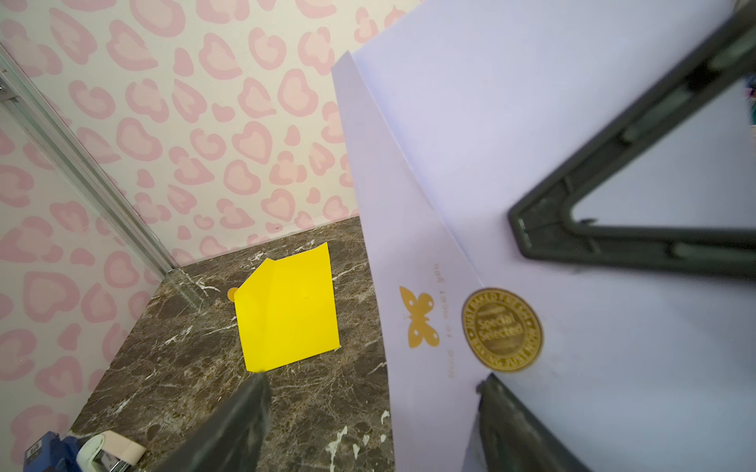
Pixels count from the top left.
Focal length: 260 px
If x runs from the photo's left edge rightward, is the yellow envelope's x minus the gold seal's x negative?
Yes

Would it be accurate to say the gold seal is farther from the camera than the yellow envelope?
No

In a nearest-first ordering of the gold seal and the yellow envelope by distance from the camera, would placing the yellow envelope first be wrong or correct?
Wrong

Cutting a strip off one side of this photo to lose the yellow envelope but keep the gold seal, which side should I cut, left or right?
Left

